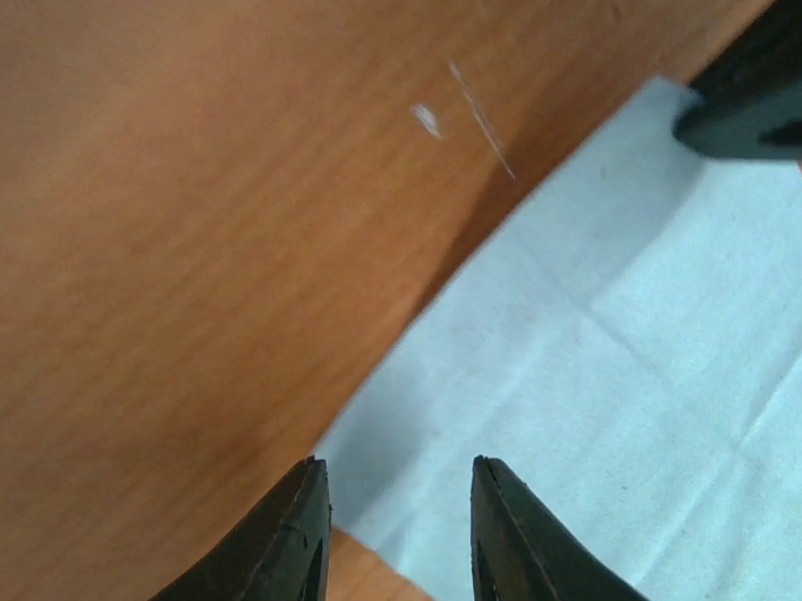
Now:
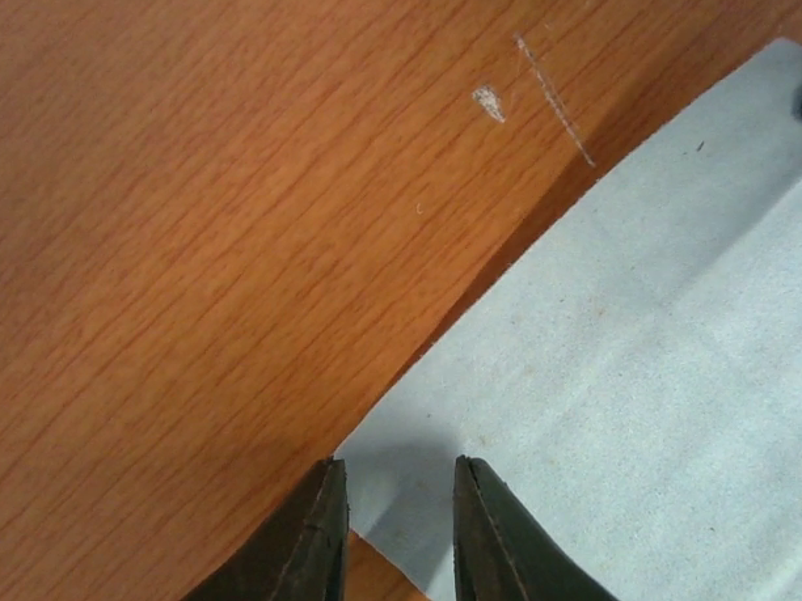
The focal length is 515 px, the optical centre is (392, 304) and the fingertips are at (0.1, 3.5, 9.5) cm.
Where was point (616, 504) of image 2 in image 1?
[548, 475]
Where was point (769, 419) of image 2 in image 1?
[663, 394]
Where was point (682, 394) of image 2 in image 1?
[595, 380]
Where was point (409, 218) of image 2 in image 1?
[356, 217]
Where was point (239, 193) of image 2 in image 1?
[204, 191]
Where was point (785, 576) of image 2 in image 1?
[680, 518]
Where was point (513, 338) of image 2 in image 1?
[457, 344]
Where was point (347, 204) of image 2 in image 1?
[303, 205]
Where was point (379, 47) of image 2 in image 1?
[331, 65]
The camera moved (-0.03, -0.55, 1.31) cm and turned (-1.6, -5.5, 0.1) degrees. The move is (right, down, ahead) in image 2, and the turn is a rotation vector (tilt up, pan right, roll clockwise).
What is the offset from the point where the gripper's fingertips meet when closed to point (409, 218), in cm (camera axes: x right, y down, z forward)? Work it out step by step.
In image 1: (356, 217)
Lens distortion: small
Without the rotation = (356, 217) rotated by (1.6, 5.5, -0.1) degrees = (405, 202)
Parallax in y = 202 - 218 = -16 px
Pixels from centre = 202 - 304 = -102 px
Depth = (focal length * move down - pixels from centre * move ahead) / parallax = (515 * (-0.55) - (-102) * 1.31) / (-16) = (-283.25 - (-133.62)) / (-16) = -149.63 / (-16) = 9.4 cm
Right of the camera = (x - centre x) * depth / focal length = (409 - 392) * 9.4 / 515 = 0.3 cm
Down from the camera = (y - centre y) * depth / focal length = (218 - 304) * 9.4 / 515 = -1.6 cm
Offset = (right, down, depth) - fingertips = (0.3, -1.6, 9.4) - (0.1, 3.5, 9.5) = (0.2, -5.1, -0.1) cm
If I closed now, would that point be between the fingertips? no
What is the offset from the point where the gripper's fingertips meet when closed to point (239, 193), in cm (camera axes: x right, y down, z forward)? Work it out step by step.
In image 1: (204, 191)
Lens distortion: small
Without the rotation = (204, 191) rotated by (1.6, 5.5, -0.1) degrees = (257, 180)
Parallax in x = 257 - 239 = 18 px
Pixels from centre = 257 - 392 = -135 px
Depth = (focal length * move right - pixels from centre * move ahead) / parallax = (515 * (-0.03) - (-135) * 1.31) / 18 = (-15.45 - (-176.85)) / 18 = 161.4 / 18 = 9.0 cm
Right of the camera = (x - centre x) * depth / focal length = (239 - 392) * 9.0 / 515 = -2.7 cm
Down from the camera = (y - centre y) * depth / focal length = (193 - 304) * 9.0 / 515 = -1.9 cm
Offset = (right, down, depth) - fingertips = (-2.7, -1.9, 9.0) - (0.1, 3.5, 9.5) = (-2.8, -5.4, -0.5) cm
If I closed now, would that point be between the fingertips? no
